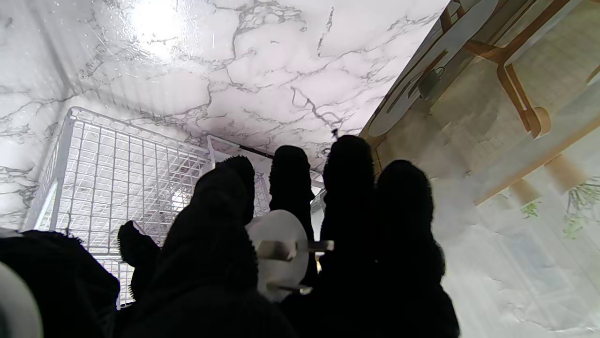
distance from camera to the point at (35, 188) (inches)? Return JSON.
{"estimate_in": 12.5}

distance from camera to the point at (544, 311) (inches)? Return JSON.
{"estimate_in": 14.8}

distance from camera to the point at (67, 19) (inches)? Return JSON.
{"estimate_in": 7.7}

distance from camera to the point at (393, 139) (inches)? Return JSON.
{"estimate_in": 28.2}

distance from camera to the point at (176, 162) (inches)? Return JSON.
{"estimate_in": 14.0}

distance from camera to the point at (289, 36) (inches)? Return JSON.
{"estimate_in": 10.5}

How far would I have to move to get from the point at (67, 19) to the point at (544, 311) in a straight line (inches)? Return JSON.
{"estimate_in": 26.1}

